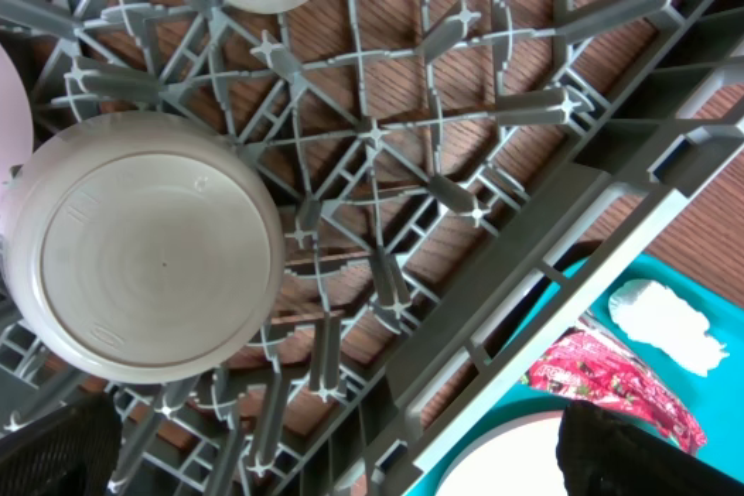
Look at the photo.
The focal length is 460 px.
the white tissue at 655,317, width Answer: The white tissue at 655,317 is roughly 3.2 cm across.
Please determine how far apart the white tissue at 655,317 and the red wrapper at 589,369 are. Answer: The distance from the white tissue at 655,317 to the red wrapper at 589,369 is 5.3 cm.
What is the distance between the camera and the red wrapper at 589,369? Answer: The depth at the red wrapper at 589,369 is 29.6 cm.
